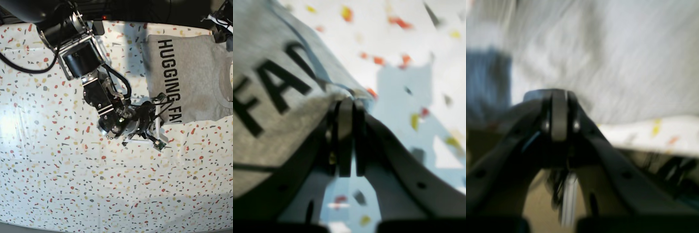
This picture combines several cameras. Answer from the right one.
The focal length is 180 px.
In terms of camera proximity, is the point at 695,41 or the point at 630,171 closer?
the point at 630,171

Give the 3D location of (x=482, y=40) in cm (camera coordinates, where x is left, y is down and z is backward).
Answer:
(7.2, -5.5, -12.3)

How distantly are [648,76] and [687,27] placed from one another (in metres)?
0.05

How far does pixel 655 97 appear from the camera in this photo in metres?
0.16

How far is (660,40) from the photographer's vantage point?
154 millimetres

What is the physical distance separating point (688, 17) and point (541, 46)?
121mm

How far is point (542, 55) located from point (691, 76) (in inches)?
4.75

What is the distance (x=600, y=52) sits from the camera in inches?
5.68

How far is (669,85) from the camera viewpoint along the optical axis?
0.16m

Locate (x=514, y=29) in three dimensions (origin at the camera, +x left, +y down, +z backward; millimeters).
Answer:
(50, -64, -129)

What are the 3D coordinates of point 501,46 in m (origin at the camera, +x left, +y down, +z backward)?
(0.059, -0.051, -0.127)

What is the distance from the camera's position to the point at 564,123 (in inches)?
3.81

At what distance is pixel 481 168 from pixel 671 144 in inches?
5.90

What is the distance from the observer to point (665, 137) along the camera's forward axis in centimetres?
16.2

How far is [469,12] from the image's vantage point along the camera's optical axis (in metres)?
0.12

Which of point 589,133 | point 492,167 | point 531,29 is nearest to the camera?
point 492,167

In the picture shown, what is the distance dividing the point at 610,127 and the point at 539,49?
0.08 m

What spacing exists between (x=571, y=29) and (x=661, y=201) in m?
0.13

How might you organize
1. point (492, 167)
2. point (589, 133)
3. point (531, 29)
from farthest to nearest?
1. point (531, 29)
2. point (589, 133)
3. point (492, 167)

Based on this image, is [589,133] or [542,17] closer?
[589,133]

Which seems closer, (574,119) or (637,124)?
(574,119)

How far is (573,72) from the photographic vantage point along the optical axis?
5.51 inches

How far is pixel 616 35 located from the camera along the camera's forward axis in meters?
0.15
